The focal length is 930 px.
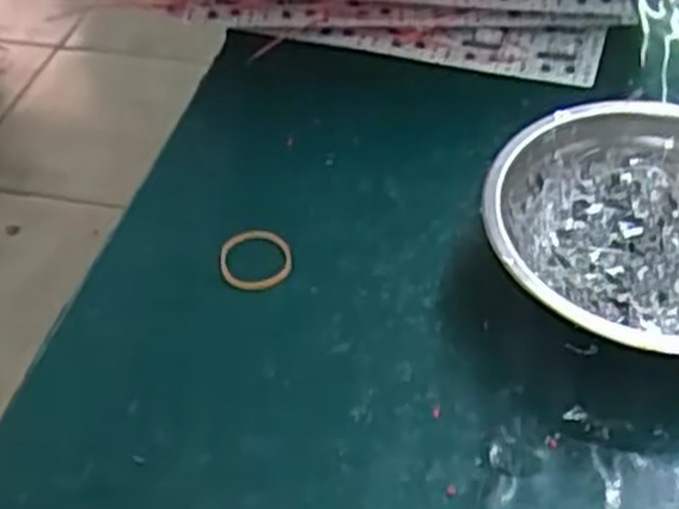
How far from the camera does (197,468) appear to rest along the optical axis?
0.321 metres

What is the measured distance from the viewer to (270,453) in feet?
1.055

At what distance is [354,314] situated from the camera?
1.174 feet

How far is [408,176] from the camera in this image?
410 mm

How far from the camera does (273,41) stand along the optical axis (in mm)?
505

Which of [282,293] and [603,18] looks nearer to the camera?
[282,293]

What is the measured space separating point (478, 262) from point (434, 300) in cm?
2.6

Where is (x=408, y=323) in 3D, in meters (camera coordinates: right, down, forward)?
(0.027, 0.027, 0.360)

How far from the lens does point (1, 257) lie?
1528mm

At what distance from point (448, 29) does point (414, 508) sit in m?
0.260

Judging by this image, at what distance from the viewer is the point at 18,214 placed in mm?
1526

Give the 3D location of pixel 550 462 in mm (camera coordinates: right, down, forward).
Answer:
(71, 71, 312)

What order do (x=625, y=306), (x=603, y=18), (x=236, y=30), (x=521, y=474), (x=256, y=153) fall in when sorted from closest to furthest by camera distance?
1. (x=521, y=474)
2. (x=625, y=306)
3. (x=256, y=153)
4. (x=603, y=18)
5. (x=236, y=30)

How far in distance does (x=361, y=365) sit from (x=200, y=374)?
5.9 cm

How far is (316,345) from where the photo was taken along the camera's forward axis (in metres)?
0.349

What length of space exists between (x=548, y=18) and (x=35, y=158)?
3.955 ft

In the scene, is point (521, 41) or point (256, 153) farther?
point (521, 41)

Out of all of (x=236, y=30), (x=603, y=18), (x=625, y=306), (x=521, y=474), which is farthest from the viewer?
(x=236, y=30)

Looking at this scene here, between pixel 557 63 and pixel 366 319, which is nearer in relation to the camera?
pixel 366 319

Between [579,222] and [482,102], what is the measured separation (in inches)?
4.11

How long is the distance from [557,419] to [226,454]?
11.6cm

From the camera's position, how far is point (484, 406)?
32.9 centimetres

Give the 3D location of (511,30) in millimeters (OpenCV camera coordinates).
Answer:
(87, -114, 464)
